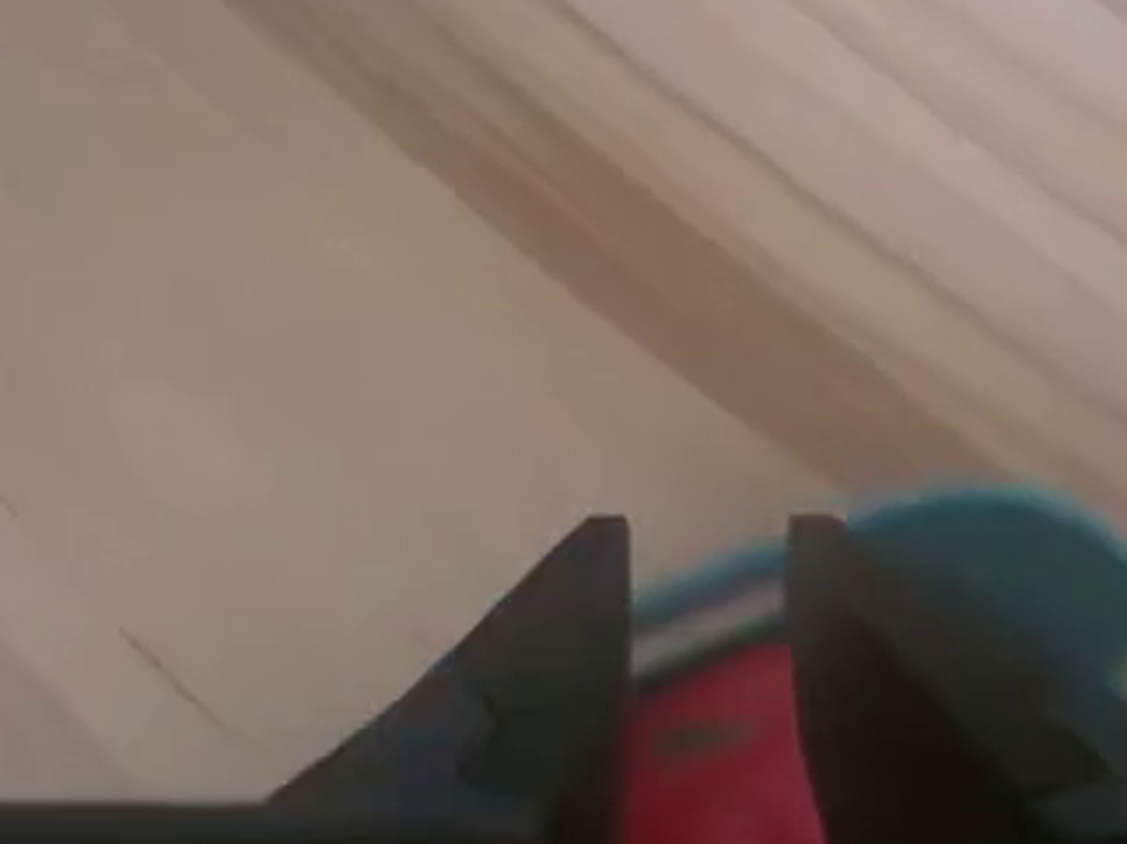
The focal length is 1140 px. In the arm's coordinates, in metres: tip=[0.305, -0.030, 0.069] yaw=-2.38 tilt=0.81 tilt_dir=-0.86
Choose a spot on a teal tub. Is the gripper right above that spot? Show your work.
Teal tub: at (1023, 562)
Going straight down, the gripper lands at: (678, 638)
Gap right in the image ≈ 0.044 m
Gap up in the image ≈ 0.008 m
Image right, in the arm's axes = (cos(yaw), sin(yaw)) = (cos(-2.38), sin(-2.38)) = (-0.724, -0.690)
Image up, in the arm's axes = (-sin(yaw), cos(yaw)) = (0.690, -0.724)
Move = gap right × image right + gap up × image up = 0.044 × (-0.724, -0.690) + 0.008 × (0.690, -0.724) = (-0.026, -0.036) m
New position = tip + move = (0.305, -0.030) + (-0.026, -0.036) = (0.279, -0.066) m
Length of the move = √((-0.026)² + (-0.036)²) = 0.044 m
Lined up (within 0.02 m)? 0.044 ≥ 0.02, so no
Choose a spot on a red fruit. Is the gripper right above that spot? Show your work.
Red fruit: at (708, 807)
Going straight down, the gripper lands at: (678, 638)
Gap right in the image ≈ 0.003 m
Gap up in the image ≈ -0.020 m
Image right, in the arm's axes = (cos(yaw), sin(yaw)) = (cos(-2.38), sin(-2.38)) = (-0.724, -0.690)
Image up, in the arm's axes = (-sin(yaw), cos(yaw)) = (0.690, -0.724)
Move = gap right × image right + gap up × image up = 0.003 × (-0.724, -0.690) + (-0.020) × (0.690, -0.724) = (-0.016, 0.012) m
New position = tip + move = (0.305, -0.030) + (-0.016, 0.012) = (0.289, -0.018) m
Length of the move = √((-0.016)² + 0.012²) = 0.02000 m
Lined up (within 0.02 m)? 0.02000 ≥ 0.02, so no
